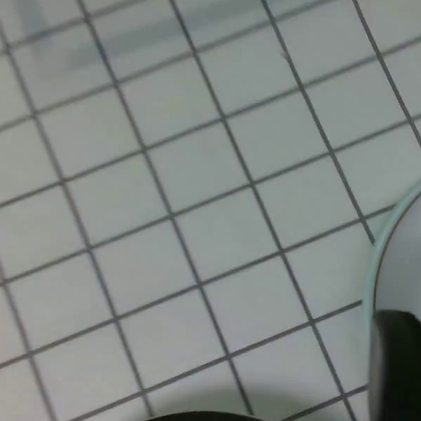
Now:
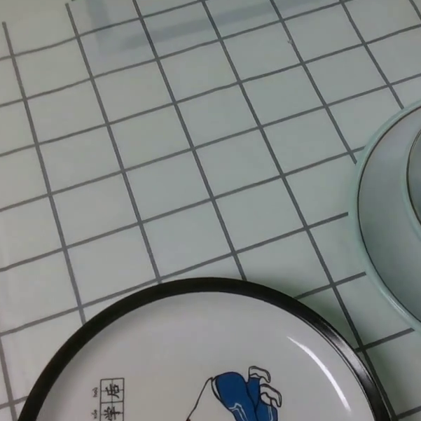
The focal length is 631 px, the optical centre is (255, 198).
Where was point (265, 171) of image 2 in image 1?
[260, 246]
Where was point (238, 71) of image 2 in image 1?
[220, 101]
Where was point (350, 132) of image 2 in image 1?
[362, 190]
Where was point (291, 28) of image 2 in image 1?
[284, 33]
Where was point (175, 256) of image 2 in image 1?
[159, 362]
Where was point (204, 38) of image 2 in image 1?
[174, 50]
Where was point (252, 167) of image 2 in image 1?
[245, 241]
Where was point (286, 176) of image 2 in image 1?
[286, 252]
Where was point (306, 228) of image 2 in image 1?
[311, 322]
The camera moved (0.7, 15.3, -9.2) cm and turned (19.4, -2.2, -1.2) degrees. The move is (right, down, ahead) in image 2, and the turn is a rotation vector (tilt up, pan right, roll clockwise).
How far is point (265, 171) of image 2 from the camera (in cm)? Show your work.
Same point in image 1: (260, 246)
Lens distortion: small
Corrected for the turn = (260, 246) rotated by (-19.4, 2.2, 1.2) degrees = (283, 476)
Shift in y = 476 - 171 = 305 px
Pixels from centre = 476 - 198 = 278 px
Depth = (focal length * move down - pixels from centre * move ahead) / shift = (631 * 15.3 - 278 * (-9.2)) / 305 = (9654.3 - (-2557.6)) / 305 = 12211.9 / 305 = 40.0 cm
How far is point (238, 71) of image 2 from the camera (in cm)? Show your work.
Same point in image 1: (220, 101)
Lens distortion: small
Corrected for the turn = (220, 101) rotated by (-19.4, 2.2, 1.2) degrees = (244, 316)
Shift in y = 316 - 71 = 245 px
Pixels from centre = 316 - 198 = 118 px
Depth = (focal length * move down - pixels from centre * move ahead) / shift = (631 * 15.3 - 118 * (-9.2)) / 245 = (9654.3 - (-1085.6)) / 245 = 10739.9 / 245 = 43.8 cm
